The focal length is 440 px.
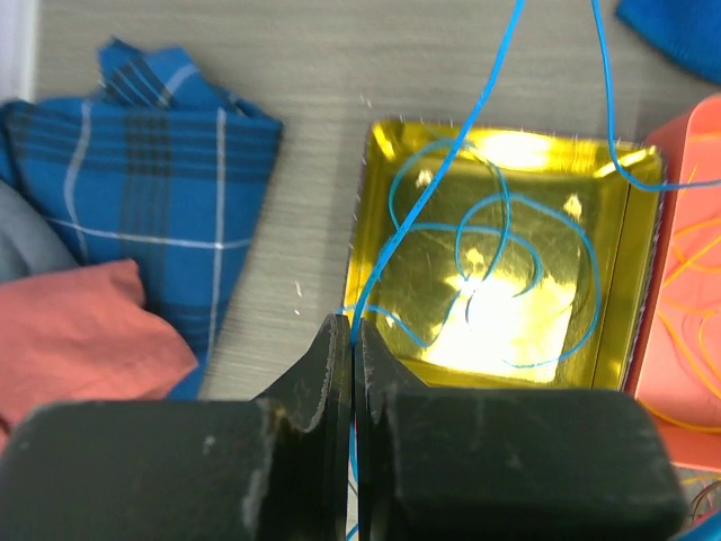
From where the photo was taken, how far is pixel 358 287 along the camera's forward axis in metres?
0.29

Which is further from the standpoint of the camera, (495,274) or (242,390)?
(242,390)

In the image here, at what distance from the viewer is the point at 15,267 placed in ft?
0.99

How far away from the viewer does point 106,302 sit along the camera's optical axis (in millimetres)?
276

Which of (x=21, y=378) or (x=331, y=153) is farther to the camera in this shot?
(x=331, y=153)

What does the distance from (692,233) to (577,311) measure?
0.09 meters

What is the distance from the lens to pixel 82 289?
27.3 centimetres

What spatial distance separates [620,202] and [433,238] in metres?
0.12

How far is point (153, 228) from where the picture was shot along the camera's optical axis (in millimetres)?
301

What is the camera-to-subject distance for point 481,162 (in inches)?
11.90

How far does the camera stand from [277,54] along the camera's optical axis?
1.069 feet

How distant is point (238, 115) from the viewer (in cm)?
29.1

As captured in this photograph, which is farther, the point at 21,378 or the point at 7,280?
the point at 7,280

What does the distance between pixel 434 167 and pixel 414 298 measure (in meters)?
0.09

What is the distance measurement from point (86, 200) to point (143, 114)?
0.07 metres

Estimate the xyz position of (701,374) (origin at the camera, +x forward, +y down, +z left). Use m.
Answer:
(0.288, 0.067, -0.224)

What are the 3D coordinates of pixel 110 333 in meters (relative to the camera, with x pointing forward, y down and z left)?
(0.276, 0.038, 0.157)

